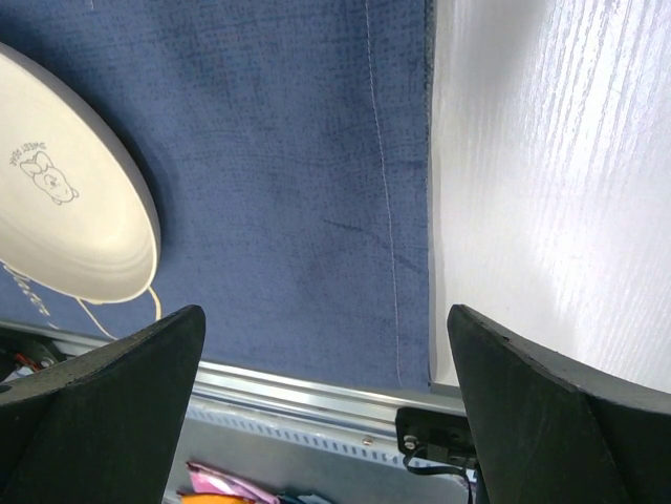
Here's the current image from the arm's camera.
To center the gripper on the cream plate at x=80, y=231, go left or right? -> left
What direction, left or right, puts the gripper in line with the cloth at x=268, y=118? -> left
How far ahead, along the approach direction, is the cream plate from the gripper fingers? A rough figure will do. -> 0.13 m
Along the approach direction, how far must the gripper still advance to reach the cloth at x=268, y=118? A rough figure will do. -> 0.10 m
